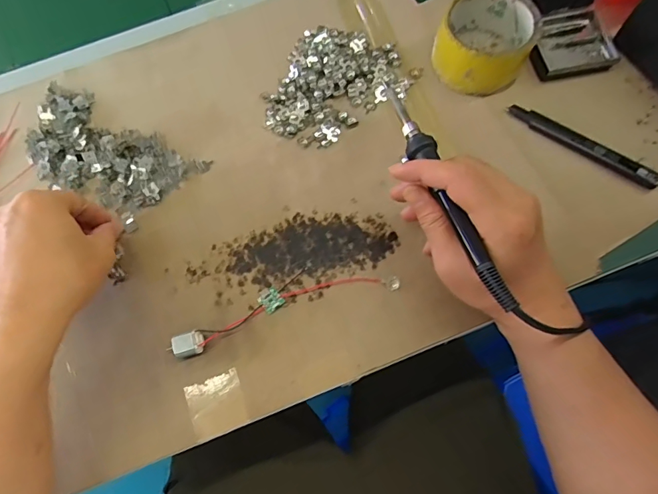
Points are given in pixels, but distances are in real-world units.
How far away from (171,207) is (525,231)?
292mm

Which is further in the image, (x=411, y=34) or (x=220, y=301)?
(x=411, y=34)

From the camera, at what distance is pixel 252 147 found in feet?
1.390

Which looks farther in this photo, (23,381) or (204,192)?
(204,192)

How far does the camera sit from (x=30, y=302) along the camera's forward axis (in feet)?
0.858

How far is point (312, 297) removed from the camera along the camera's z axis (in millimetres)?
375

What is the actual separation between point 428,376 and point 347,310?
22.8 centimetres

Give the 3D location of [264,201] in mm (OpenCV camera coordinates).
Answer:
(-61, -42, 405)

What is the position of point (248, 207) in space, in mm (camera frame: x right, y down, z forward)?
(-76, -37, 402)

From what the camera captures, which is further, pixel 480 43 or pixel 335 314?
pixel 480 43

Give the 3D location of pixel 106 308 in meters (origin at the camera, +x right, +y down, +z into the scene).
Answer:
(-0.194, 0.053, 0.361)

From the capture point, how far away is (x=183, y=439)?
1.089 feet

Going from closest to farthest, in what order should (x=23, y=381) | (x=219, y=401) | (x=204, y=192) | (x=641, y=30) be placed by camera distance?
(x=23, y=381) < (x=219, y=401) < (x=204, y=192) < (x=641, y=30)

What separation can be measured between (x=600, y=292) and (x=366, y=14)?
1.745 ft

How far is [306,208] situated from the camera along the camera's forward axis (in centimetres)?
40.4

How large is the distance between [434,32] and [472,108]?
0.090m

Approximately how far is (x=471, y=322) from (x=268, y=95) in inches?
11.31

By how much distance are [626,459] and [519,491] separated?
20.4 cm

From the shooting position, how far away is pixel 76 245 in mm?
293

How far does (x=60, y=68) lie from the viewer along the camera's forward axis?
45.0cm

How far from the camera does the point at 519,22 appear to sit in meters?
0.450

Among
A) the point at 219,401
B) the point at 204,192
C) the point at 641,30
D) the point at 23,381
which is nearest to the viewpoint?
the point at 23,381

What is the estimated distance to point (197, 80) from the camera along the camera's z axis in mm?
443
